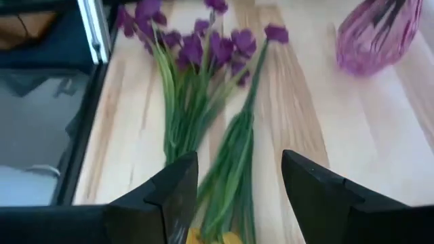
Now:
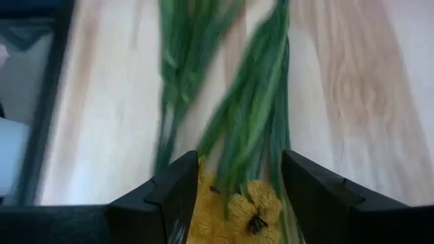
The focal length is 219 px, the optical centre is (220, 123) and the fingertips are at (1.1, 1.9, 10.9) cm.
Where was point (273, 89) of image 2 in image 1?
[242, 168]
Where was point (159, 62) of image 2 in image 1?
[162, 141]
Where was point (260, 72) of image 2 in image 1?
[233, 154]
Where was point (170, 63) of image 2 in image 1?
[171, 143]
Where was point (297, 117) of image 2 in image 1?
[258, 196]
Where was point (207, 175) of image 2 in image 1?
[194, 229]
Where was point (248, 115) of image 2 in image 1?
[225, 188]
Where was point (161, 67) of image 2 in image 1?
[164, 145]
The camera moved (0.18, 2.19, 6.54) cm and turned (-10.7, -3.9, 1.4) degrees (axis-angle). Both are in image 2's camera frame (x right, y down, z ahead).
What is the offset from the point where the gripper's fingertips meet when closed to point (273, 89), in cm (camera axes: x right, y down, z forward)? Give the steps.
Match in image 1: (242, 168)
Lens distortion: small
Corrected for the turn = (242, 168) rotated by (10.7, 3.9, -1.4) degrees = (257, 126)
Disparity in y = 126 − 89 = 37 px
Pixels from centre = 126 − 123 = 3 px
Depth = (focal length × move down − pixels from centre × move ahead) / disparity = (219 × 2.19 − 3 × 6.54) / 37 = (479.61 − 19.62) / 37 = 459.99 / 37 = 12.4 cm
Right of the camera = (x − centre x) × depth / focal length = (273 − 220) × 12.4 / 219 = 3.0 cm
Down from the camera = (y − centre y) × depth / focal length = (89 − 123) × 12.4 / 219 = -1.9 cm
Offset = (right, down, depth) − fingertips = (3.0, -1.9, 12.4) − (1.1, 1.9, 10.9) = (1.9, -3.8, 1.5) cm
Would closing now pinch that exact spot? no
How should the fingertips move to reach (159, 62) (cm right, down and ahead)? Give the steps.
Match in image 1: (162, 141)
Lens distortion: small
Corrected for the turn = (162, 141) rotated by (10.7, 3.9, -1.4) degrees = (178, 101)
Disparity in y = 101 − 62 = 39 px
Pixels from centre = 101 − 123 = -22 px
Depth = (focal length × move down − pixels from centre × move ahead) / disparity = (219 × 2.19 − (-22) × 6.54) / 39 = (479.61 − (-143.88)) / 39 = 623.49 / 39 = 16.0 cm
Right of the camera = (x − centre x) × depth / focal length = (159 − 220) × 16.0 / 219 = -4.5 cm
Down from the camera = (y − centre y) × depth / focal length = (62 − 123) × 16.0 / 219 = -4.5 cm
Offset = (right, down, depth) − fingertips = (-4.5, -4.5, 16.0) − (1.1, 1.9, 10.9) = (-5.6, -6.4, 5.1) cm
Would closing now pinch that exact spot? no
